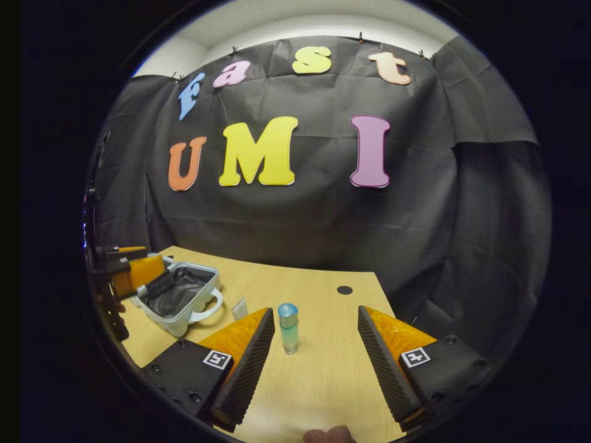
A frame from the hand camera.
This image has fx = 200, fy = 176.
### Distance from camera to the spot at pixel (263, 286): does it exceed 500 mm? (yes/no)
yes

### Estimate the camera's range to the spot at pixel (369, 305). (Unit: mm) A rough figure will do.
534

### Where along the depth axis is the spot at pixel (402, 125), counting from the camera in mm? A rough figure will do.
637

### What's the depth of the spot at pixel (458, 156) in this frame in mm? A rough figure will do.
651

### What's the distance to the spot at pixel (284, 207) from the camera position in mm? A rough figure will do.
773

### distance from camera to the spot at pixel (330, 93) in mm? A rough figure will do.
669

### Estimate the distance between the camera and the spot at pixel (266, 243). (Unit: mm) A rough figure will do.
842

